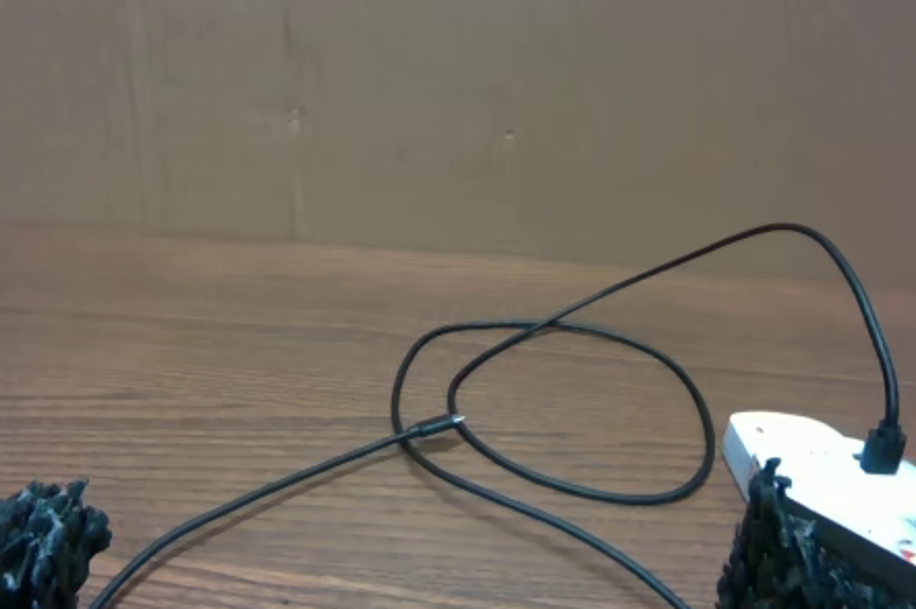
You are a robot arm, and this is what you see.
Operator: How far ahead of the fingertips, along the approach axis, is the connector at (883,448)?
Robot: Roughly 15.8 cm.
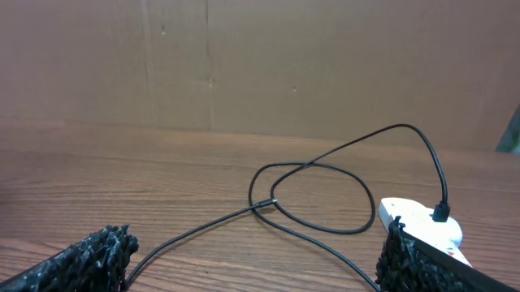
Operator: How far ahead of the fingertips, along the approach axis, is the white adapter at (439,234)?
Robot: Roughly 14.4 cm.
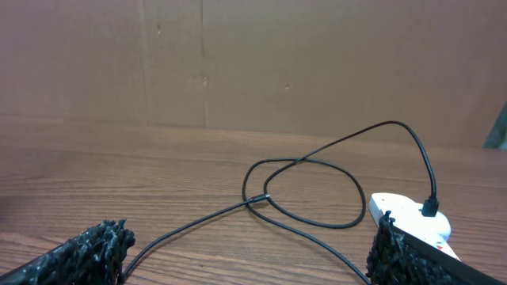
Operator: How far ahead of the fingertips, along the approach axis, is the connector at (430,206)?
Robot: Roughly 15.8 cm.
